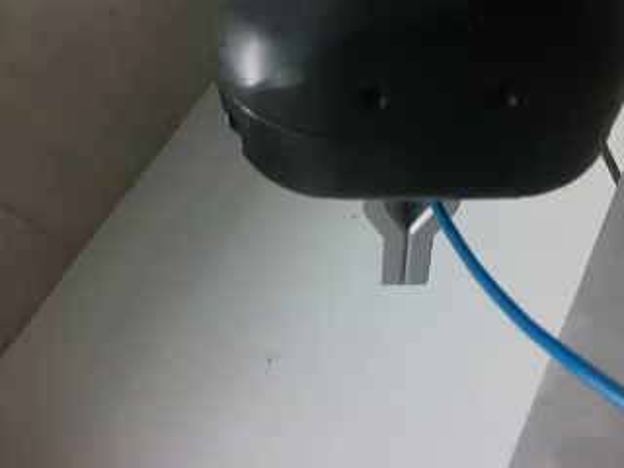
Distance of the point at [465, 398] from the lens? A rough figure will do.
Somewhere near 93 cm.
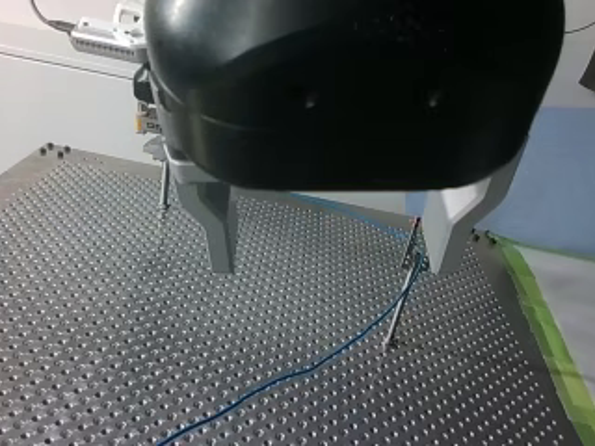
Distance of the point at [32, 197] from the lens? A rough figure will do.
Somewhere near 82 cm.
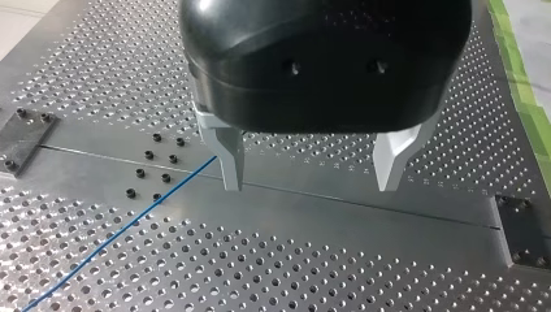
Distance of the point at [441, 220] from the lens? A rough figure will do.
Somewhere near 49 cm.
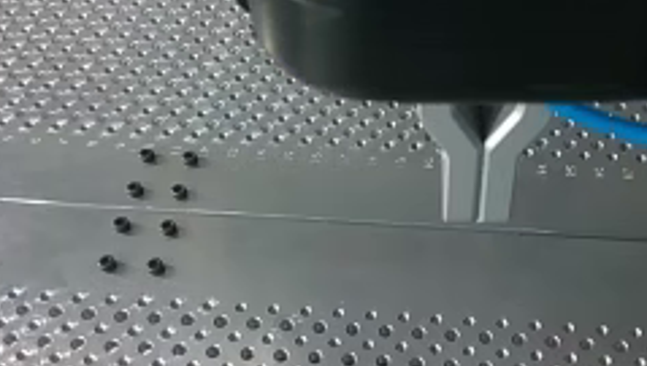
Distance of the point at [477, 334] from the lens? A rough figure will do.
Somewhere near 48 cm.
